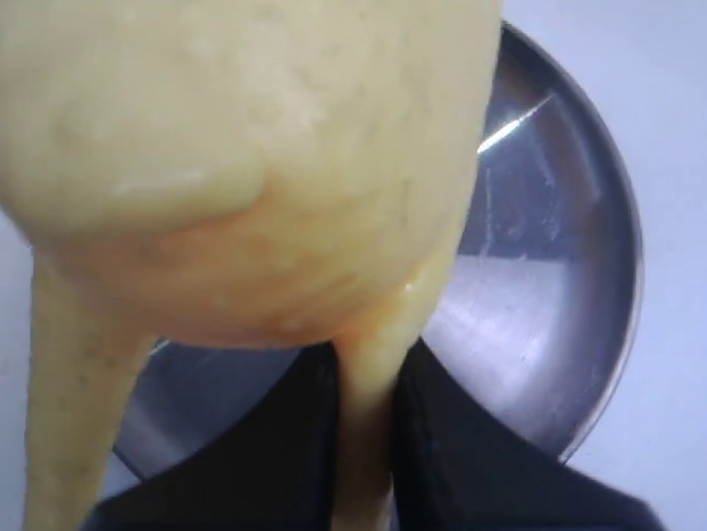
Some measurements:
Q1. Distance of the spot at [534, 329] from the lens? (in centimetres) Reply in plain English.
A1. Close to 24.5cm.

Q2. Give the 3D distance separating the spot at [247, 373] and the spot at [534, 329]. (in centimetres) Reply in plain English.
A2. I'd say 13.0cm.

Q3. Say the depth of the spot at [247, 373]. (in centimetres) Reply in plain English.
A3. I'd say 25.9cm.

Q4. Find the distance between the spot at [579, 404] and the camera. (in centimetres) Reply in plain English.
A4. 23.4cm from the camera.

